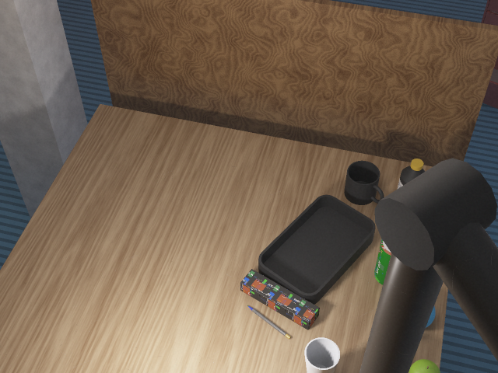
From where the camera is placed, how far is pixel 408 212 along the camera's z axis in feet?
2.825

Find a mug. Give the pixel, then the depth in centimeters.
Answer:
[362,176], 191.9 centimeters

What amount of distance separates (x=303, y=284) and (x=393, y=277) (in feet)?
2.404

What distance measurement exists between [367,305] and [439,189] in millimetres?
857

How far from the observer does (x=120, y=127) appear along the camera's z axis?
2.081 meters

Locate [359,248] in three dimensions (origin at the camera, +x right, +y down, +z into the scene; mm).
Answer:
(271, 151, 1741)

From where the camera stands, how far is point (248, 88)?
6.763ft

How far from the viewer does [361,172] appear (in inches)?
75.15

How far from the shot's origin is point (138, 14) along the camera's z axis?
77.41 inches

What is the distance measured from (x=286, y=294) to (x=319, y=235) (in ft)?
0.719

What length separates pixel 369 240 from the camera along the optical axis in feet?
5.833

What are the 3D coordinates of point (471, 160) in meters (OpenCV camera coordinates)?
(0.979, -0.114, 3.123)

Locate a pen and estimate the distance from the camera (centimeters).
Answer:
[270, 322], 164.7 centimeters

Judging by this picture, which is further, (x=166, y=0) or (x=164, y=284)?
(x=166, y=0)

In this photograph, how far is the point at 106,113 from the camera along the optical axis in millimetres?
2120

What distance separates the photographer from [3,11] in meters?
2.092

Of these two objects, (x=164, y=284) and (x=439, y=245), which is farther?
(x=164, y=284)

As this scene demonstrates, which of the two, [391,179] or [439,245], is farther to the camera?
[391,179]

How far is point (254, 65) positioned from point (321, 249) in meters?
0.565
